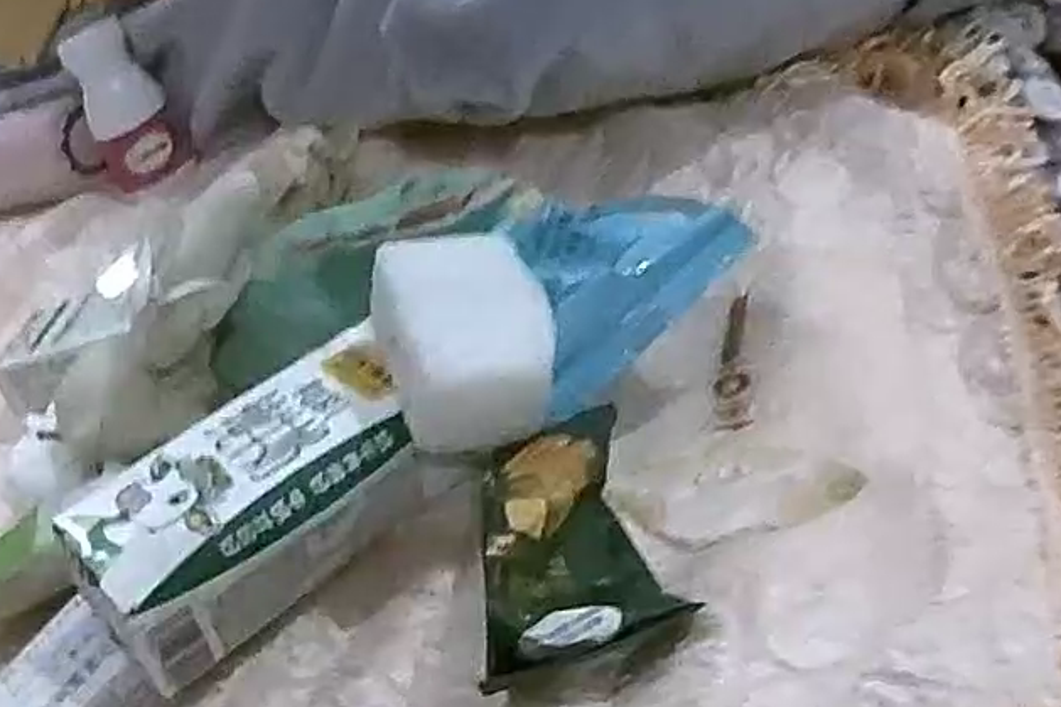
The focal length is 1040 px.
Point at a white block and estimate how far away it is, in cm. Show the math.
Location: (457, 307)
Edge pixels: (380, 351), (554, 336)
Size in pixels = √((554 − 380)² + (351 − 336)²) = 175 px
Physical size ≈ 4.7 cm
Depth = focal length × physical size ÷ size in pixels = 1040 × 4.7 ÷ 175 = 27.9 cm
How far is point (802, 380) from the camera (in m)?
0.288
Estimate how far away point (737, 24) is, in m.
0.374
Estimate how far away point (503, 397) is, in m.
0.263
